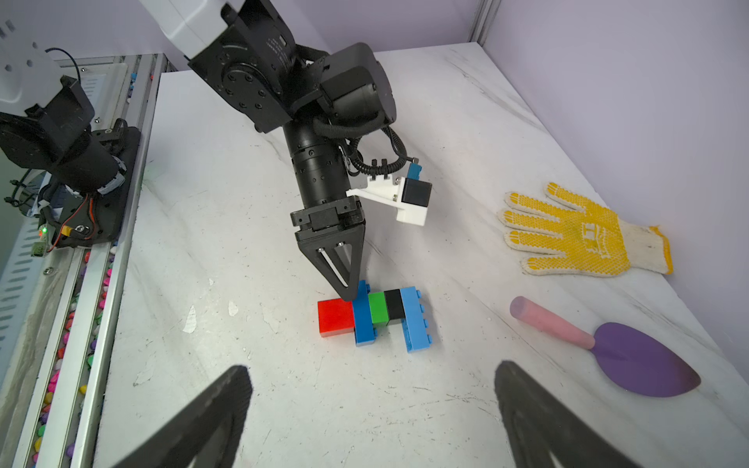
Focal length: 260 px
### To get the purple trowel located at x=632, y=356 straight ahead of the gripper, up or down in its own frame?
To aim directly at the purple trowel located at x=632, y=356, the end effector must shift, in its own frame, down.

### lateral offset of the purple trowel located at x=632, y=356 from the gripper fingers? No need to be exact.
That's 31 cm right.

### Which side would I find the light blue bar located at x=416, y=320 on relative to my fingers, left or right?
Right, as far as I can tell.

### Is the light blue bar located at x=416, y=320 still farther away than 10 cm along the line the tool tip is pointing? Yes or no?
yes

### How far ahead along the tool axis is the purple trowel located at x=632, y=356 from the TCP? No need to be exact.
16 cm more.

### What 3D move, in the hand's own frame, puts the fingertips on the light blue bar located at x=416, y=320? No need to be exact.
Go 5 cm right, 13 cm down and 16 cm forward.

